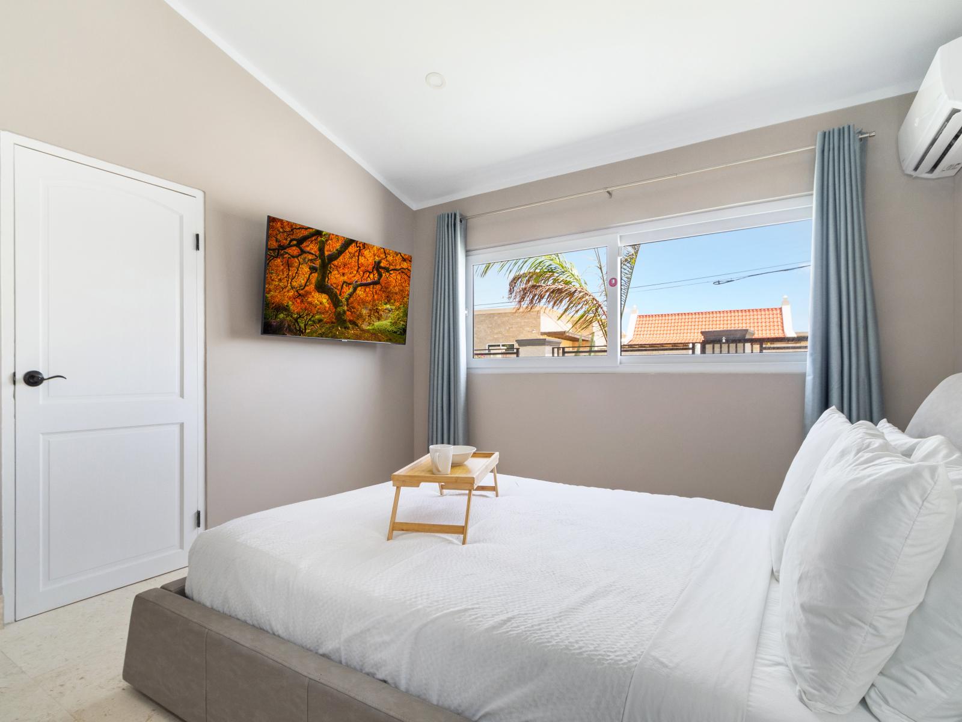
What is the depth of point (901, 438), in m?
1.40
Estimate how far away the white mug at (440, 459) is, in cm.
167.2
